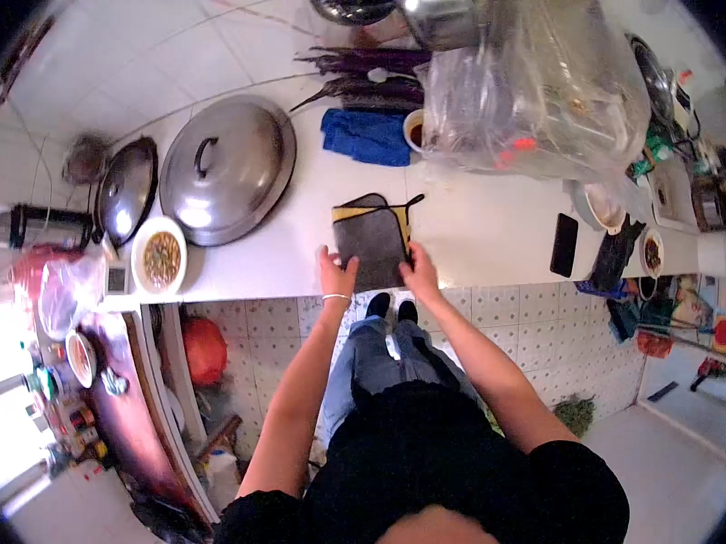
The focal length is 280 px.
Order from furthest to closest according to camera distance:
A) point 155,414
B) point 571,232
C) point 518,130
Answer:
point 155,414
point 571,232
point 518,130

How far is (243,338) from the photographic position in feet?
4.498

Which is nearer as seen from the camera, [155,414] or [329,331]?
[329,331]

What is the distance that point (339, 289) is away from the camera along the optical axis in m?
0.515

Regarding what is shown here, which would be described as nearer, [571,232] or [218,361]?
[571,232]

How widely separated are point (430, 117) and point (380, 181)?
19.0 cm

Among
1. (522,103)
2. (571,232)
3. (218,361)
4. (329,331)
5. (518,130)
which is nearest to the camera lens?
(522,103)

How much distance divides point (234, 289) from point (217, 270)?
0.066m

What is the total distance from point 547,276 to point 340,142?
0.623 m

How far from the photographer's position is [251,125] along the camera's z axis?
59.1 centimetres

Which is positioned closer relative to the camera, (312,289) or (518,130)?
(518,130)

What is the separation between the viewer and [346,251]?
592 mm

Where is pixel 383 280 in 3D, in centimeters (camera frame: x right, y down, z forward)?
(4.5, 1.9, 60.1)

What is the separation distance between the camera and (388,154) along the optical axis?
0.594 metres

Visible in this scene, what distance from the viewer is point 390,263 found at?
0.594 meters

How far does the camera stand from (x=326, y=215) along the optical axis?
0.614 meters

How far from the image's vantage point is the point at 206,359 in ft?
3.965

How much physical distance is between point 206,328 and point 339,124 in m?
1.212

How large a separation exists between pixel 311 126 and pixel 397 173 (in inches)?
9.41

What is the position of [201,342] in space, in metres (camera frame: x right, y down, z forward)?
(-0.820, 0.347, 1.208)

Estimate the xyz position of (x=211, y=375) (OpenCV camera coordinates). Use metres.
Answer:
(-0.786, 0.522, 1.211)

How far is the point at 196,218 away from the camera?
591mm

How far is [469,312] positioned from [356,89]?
46.75 inches
